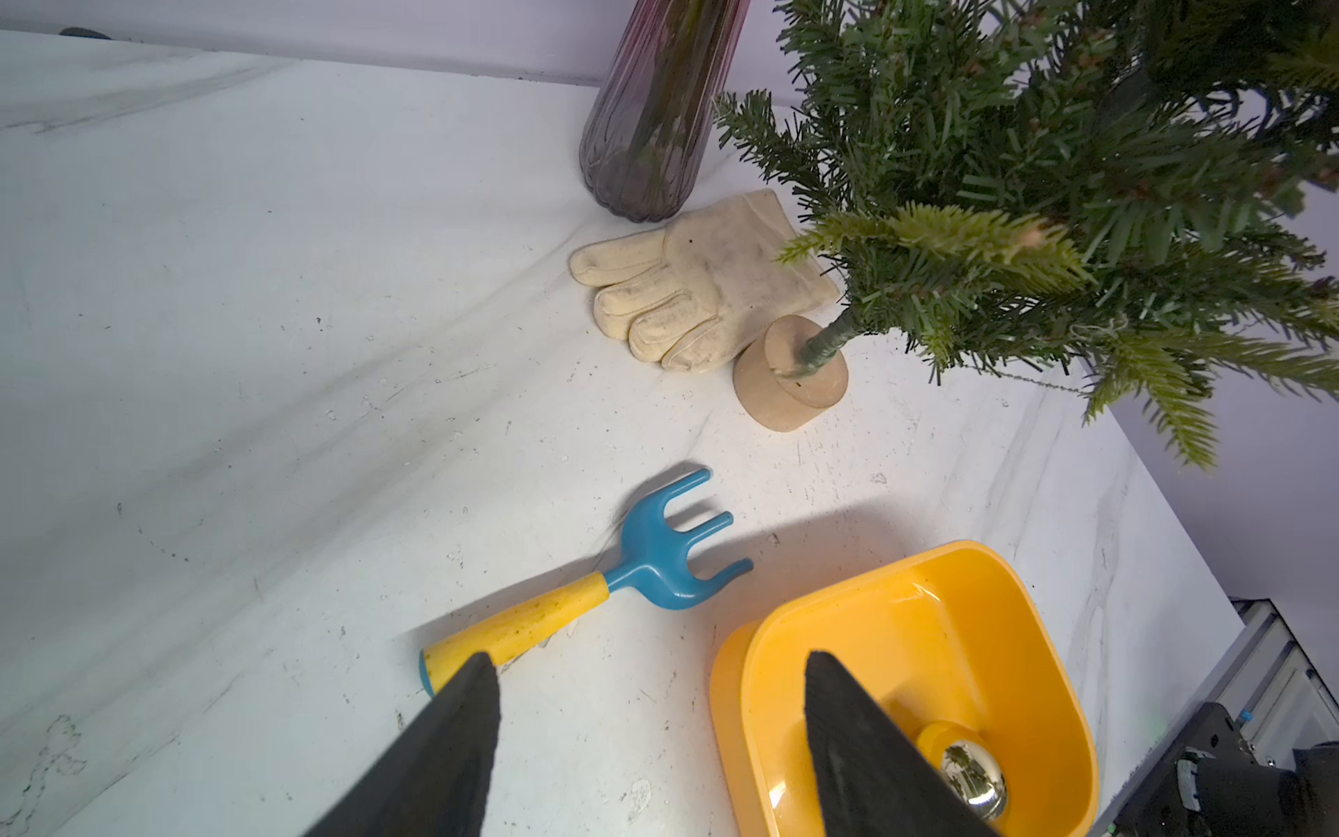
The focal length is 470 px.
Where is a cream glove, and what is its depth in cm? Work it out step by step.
Position in the image: (694, 283)
Opposite edges: (673, 220), (740, 351)
Apparent size = sqrt((740 - 673)^2 + (351 - 220)^2) = 147 px
Real size: about 12.7 cm
Distance from the camera = focal length * real size / apparent size = 470 * 12.7 / 147 = 40.6 cm
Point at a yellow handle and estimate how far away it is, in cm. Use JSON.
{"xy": [527, 623], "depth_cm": 25.5}
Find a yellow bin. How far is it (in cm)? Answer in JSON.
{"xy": [932, 626], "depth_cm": 37.3}
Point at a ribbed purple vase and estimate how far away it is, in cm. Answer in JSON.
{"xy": [644, 141], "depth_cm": 36.1}
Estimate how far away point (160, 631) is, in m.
0.220
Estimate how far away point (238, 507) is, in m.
0.247
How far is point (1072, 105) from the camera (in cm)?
14.8
